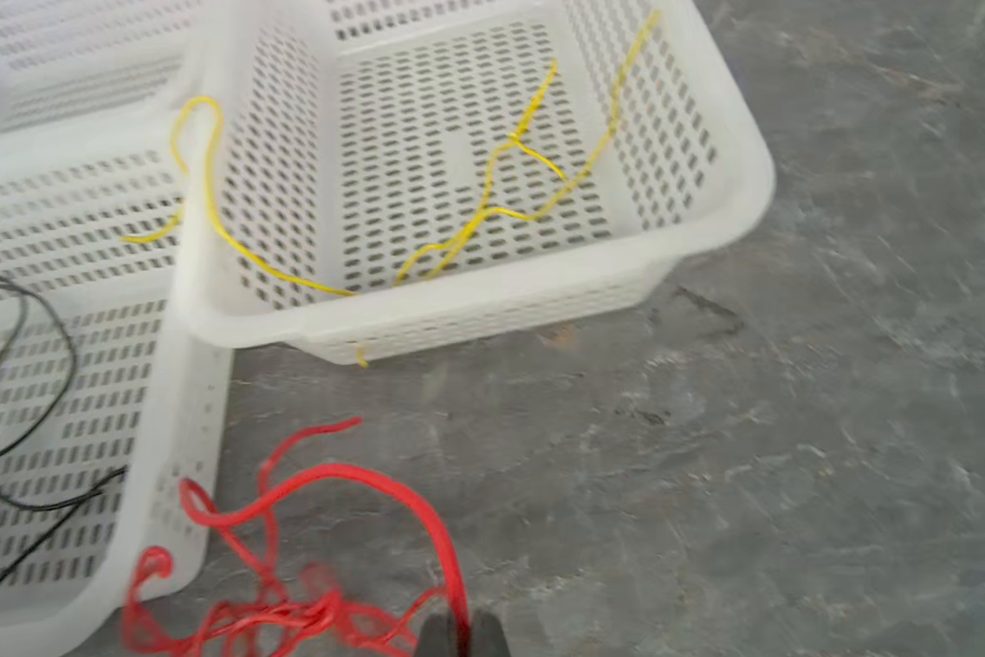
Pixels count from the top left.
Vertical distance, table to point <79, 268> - 2.8 cm.
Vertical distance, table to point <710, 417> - 0.0 cm.
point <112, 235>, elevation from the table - 4.5 cm.
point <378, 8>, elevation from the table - 3.6 cm.
